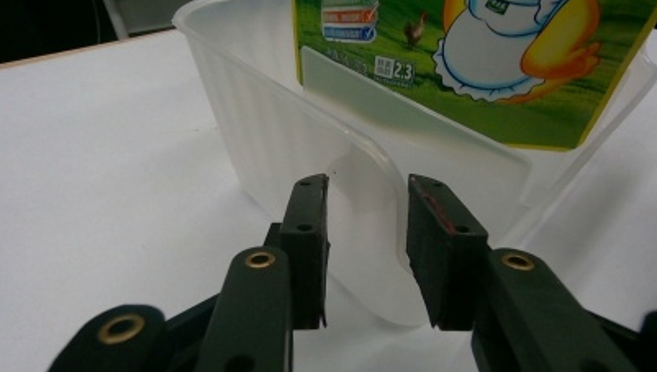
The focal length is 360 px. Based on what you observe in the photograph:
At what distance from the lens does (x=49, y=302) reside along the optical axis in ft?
0.494

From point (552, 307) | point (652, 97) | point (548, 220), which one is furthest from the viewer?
point (652, 97)

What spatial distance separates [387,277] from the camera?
0.386ft

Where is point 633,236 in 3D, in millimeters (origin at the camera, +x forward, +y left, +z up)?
(180, -158, -26)

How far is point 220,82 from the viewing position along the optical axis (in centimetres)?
15.8

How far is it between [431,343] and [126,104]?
25.4cm

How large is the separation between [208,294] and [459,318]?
113mm

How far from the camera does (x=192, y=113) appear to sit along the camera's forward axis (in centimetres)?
25.3

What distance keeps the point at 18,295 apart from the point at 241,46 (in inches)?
5.98

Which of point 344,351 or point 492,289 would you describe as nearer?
point 492,289

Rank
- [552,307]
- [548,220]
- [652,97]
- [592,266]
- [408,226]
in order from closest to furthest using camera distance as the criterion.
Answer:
[552,307] < [408,226] < [592,266] < [548,220] < [652,97]

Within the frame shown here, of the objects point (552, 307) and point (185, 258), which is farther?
point (185, 258)

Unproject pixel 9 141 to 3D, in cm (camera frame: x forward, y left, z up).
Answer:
(22.6, 20.2, 2.8)

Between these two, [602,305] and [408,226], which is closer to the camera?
[408,226]

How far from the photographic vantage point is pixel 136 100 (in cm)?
26.4

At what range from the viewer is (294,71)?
0.214 metres

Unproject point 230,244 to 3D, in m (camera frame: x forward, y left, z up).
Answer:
(0.173, 0.048, -0.029)

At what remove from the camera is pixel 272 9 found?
19.2cm

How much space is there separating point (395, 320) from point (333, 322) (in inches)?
1.00

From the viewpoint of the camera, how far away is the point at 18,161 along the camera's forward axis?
0.213 metres

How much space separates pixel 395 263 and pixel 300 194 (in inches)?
1.49

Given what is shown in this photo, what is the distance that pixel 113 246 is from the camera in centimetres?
17.1

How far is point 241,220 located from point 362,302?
76mm
